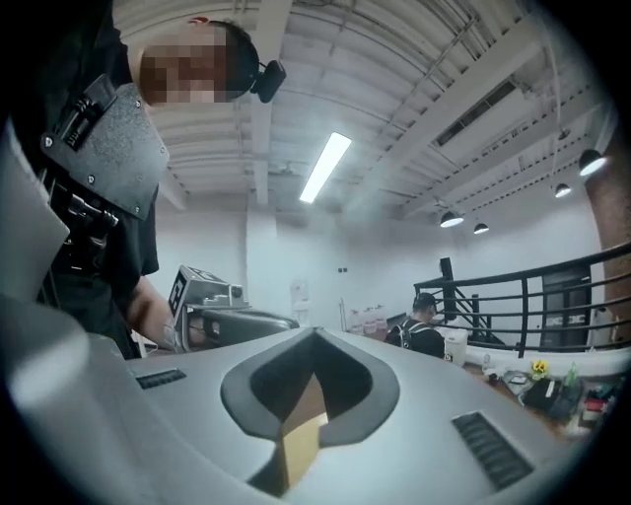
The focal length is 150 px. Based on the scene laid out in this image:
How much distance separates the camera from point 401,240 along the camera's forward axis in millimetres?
4330

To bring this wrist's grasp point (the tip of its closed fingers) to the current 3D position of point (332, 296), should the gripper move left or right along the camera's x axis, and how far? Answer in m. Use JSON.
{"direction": "right", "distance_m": 0.516}

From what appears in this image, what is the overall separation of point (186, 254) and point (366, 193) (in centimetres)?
474.2

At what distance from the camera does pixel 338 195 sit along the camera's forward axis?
397.4 centimetres

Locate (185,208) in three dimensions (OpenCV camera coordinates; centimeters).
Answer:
(-337.9, -124.3, 319.7)

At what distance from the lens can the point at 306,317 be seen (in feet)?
11.20

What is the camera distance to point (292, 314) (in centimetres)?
331.6

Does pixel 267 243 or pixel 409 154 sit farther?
pixel 267 243

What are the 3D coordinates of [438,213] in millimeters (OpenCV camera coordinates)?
(4926, -1627, 4728)

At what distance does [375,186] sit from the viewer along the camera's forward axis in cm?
314.9

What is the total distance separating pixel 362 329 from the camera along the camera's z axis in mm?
3618

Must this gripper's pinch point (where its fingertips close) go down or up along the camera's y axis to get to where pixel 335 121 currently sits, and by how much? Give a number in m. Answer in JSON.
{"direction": "up", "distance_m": 2.246}

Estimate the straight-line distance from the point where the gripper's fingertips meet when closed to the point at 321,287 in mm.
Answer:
3613

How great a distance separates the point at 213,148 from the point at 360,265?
169.66 inches

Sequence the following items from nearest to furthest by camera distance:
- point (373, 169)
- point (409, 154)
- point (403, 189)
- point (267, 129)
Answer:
point (267, 129) → point (409, 154) → point (373, 169) → point (403, 189)

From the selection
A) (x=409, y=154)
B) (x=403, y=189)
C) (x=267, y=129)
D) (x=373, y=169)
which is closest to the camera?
(x=267, y=129)

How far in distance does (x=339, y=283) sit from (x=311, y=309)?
3.159 ft

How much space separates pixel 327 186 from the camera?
360.1 centimetres

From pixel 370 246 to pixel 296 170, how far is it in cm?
278.9

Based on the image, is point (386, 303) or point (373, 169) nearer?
point (373, 169)

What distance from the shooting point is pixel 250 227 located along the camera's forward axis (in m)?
3.42

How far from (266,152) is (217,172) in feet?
5.17

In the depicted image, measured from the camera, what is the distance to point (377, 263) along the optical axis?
402.7cm

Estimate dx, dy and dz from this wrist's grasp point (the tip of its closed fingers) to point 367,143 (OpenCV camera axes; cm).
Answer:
(105.7, -219.0, 227.2)

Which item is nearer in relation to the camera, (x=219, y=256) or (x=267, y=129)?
(x=267, y=129)

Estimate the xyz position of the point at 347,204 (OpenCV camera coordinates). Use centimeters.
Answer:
(100.0, -143.6, 407.4)

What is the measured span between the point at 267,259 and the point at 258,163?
204.0 centimetres
